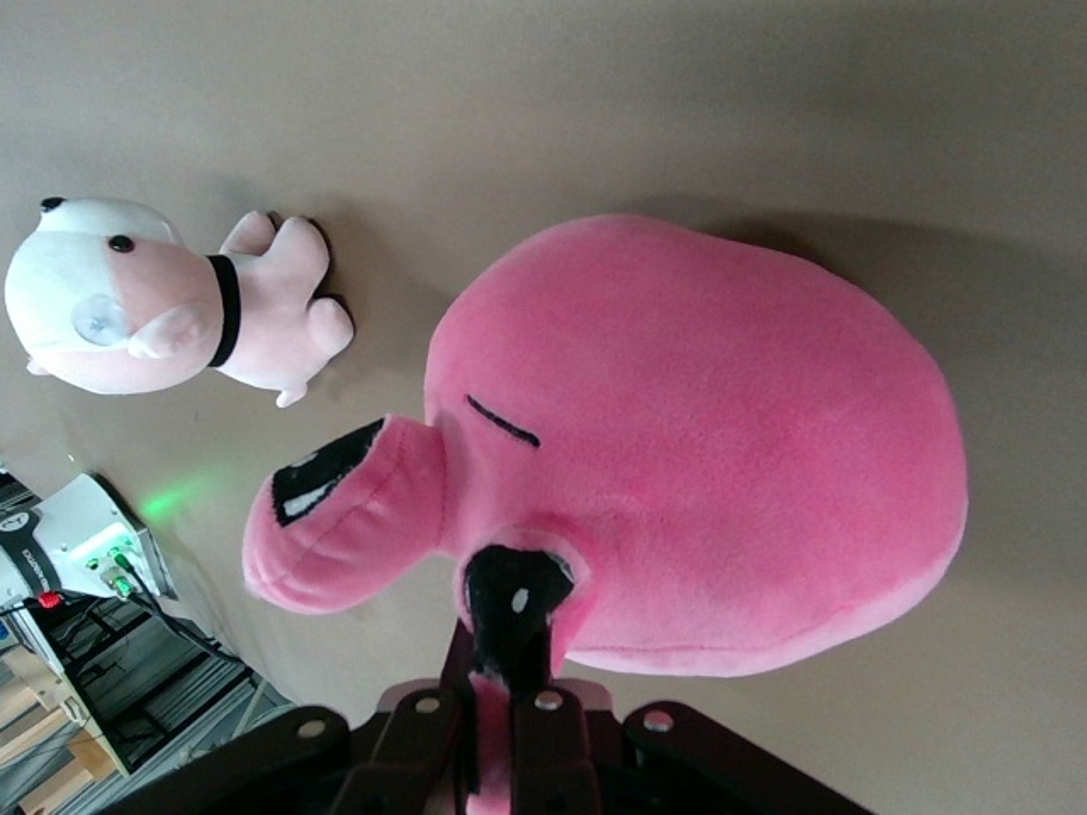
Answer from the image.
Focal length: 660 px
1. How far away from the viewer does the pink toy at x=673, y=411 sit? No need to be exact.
Roughly 7 inches.
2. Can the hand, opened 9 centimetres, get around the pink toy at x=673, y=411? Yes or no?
No.
